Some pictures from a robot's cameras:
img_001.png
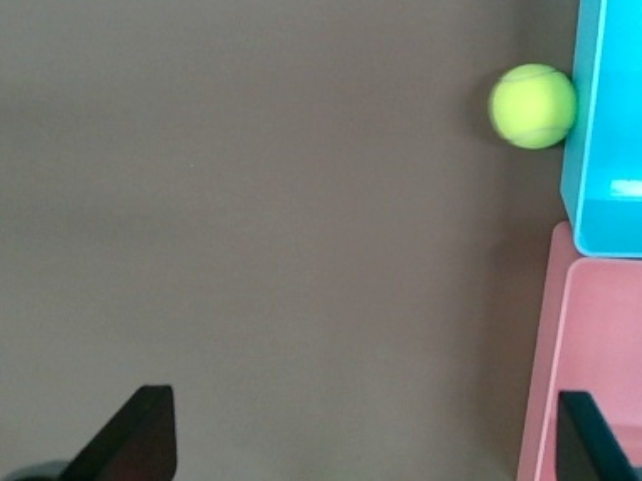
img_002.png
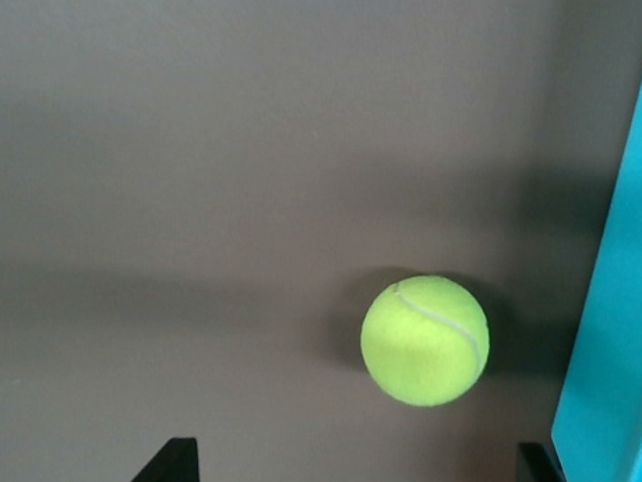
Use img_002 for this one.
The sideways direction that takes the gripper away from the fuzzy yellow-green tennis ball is left.
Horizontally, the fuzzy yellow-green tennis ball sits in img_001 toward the right.
